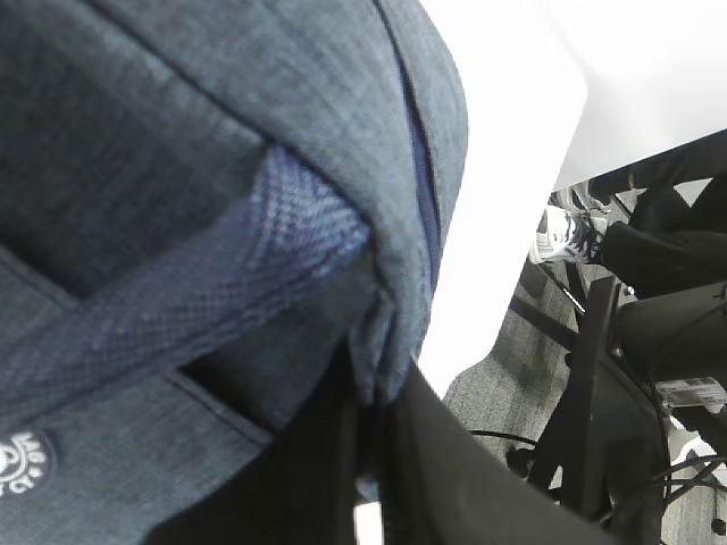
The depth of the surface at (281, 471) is 0.072m.
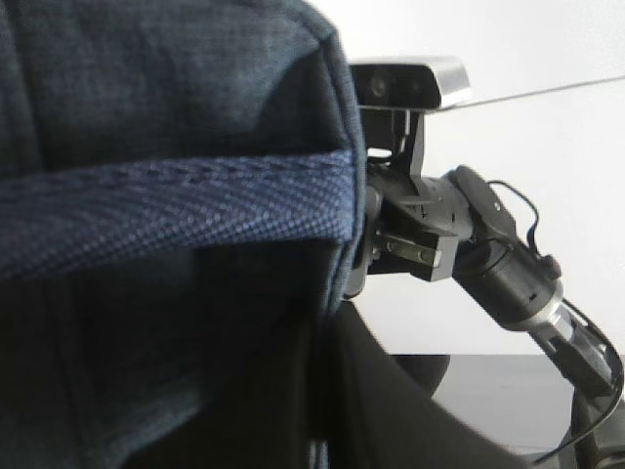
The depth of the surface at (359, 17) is 0.675m.
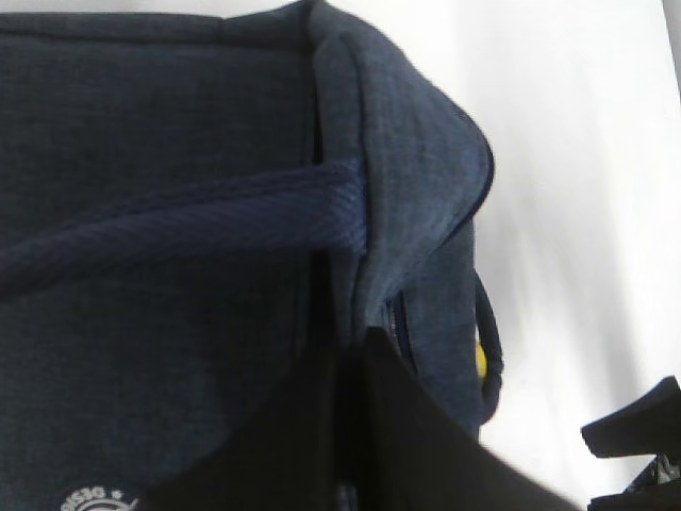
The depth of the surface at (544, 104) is 0.491m.
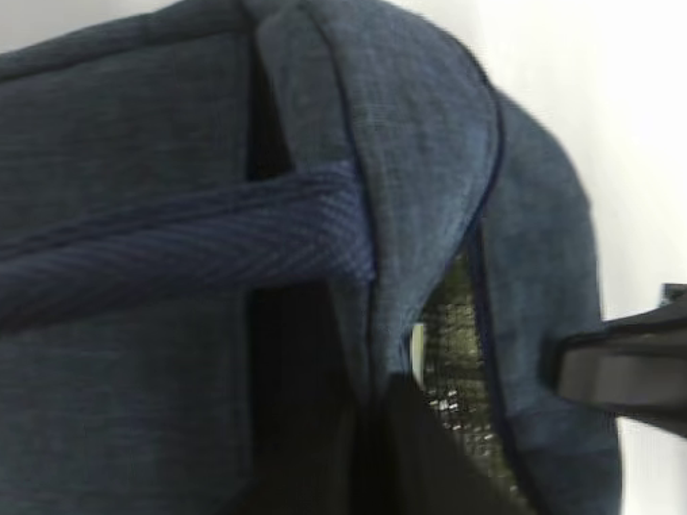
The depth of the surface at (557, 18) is 0.476m.
